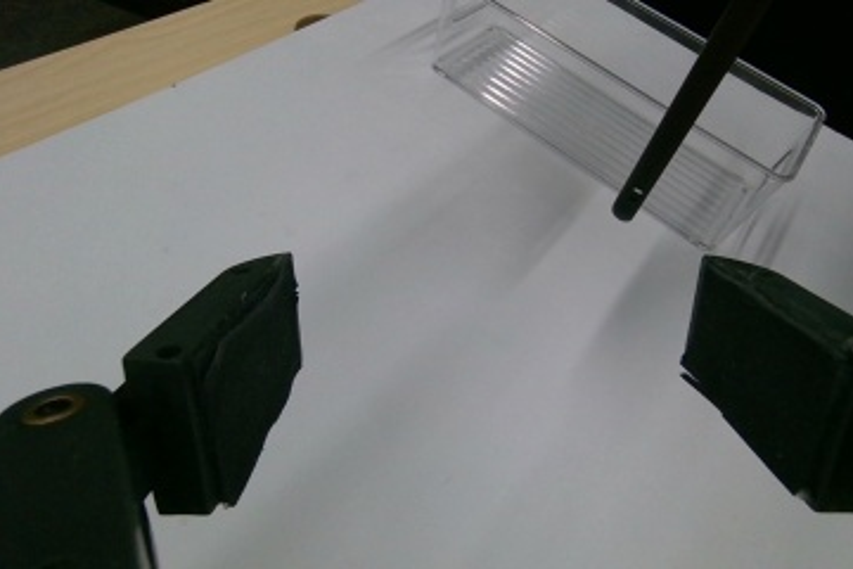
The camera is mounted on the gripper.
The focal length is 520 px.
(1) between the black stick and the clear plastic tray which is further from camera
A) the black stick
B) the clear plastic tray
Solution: B
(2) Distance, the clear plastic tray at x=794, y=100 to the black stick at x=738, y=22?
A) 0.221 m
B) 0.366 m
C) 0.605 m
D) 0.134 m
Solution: A
